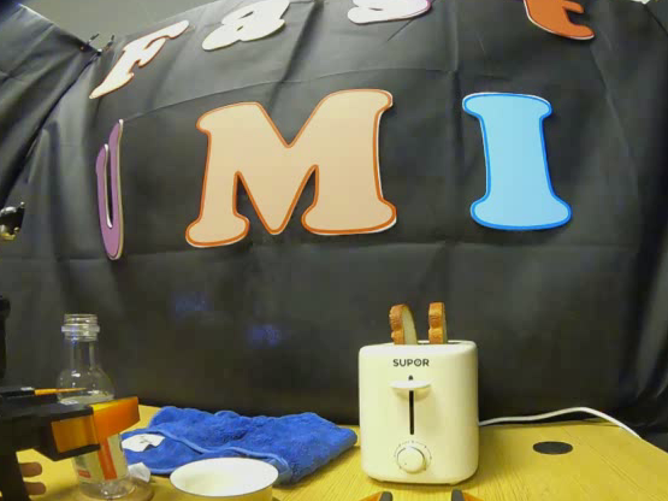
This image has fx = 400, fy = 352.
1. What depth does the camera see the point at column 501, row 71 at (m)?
I'd say 0.638 m.
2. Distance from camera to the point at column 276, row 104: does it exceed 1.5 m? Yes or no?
no
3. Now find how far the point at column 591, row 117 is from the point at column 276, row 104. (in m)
I'd say 0.593 m.
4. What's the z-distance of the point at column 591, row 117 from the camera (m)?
I'd estimate 0.567 m.
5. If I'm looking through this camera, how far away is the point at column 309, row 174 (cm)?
Maybe 66.0 cm.
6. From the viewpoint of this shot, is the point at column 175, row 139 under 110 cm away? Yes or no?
yes
